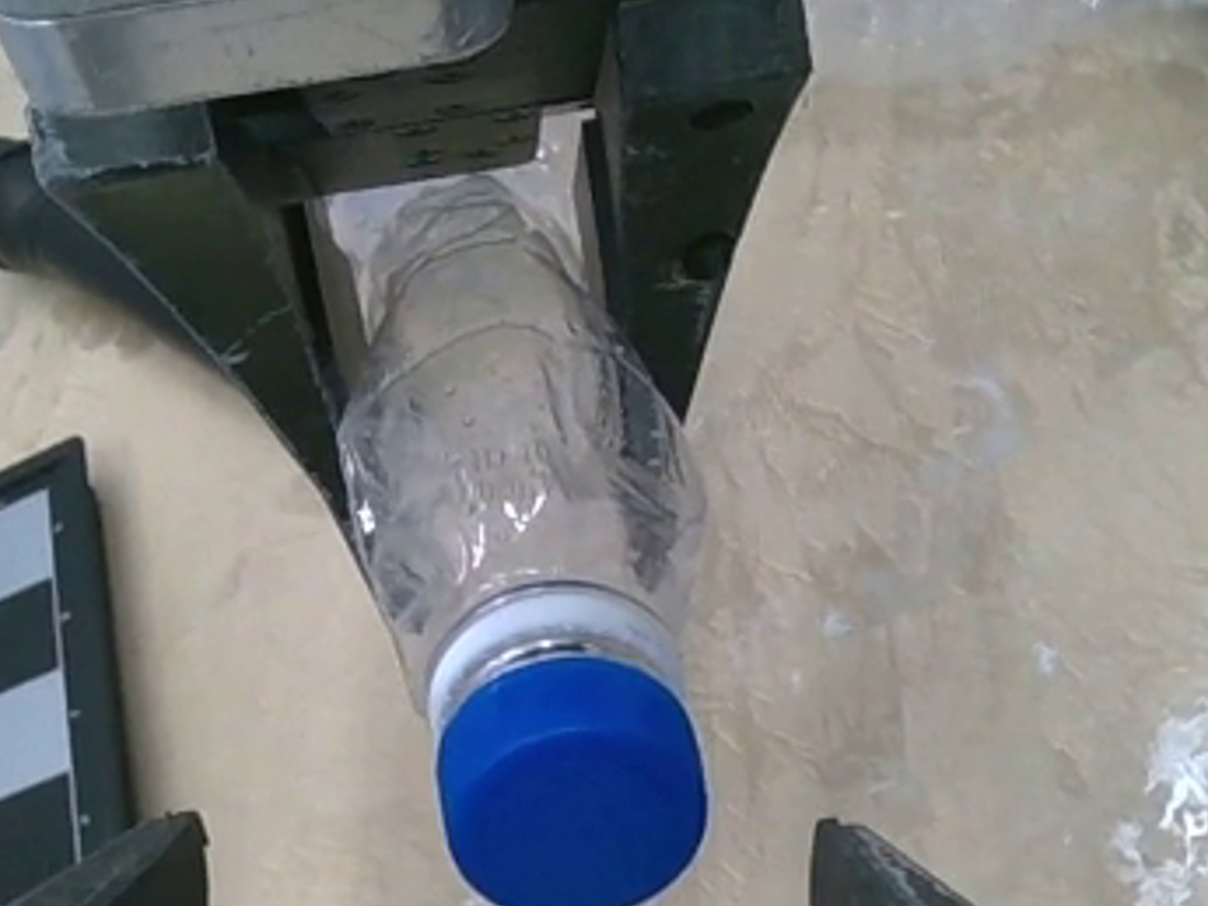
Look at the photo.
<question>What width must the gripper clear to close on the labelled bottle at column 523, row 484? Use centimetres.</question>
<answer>That'd be about 4.6 cm.</answer>
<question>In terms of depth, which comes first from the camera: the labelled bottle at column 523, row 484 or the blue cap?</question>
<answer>It's the blue cap.</answer>
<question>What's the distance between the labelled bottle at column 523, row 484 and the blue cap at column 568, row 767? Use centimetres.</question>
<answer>4.5 cm</answer>
